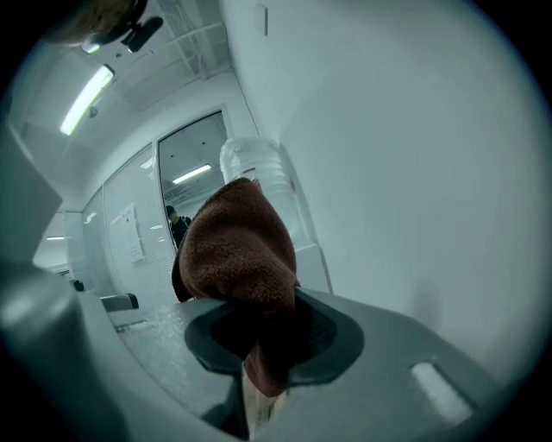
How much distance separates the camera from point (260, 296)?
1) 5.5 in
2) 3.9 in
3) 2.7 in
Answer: 3
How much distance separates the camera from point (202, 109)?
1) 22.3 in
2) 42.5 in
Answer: 2
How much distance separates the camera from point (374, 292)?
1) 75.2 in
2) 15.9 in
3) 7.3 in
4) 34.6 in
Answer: 3
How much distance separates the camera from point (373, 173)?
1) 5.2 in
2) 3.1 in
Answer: 1
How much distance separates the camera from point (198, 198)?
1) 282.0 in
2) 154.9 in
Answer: 2
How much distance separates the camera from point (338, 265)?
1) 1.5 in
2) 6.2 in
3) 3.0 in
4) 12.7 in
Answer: 4
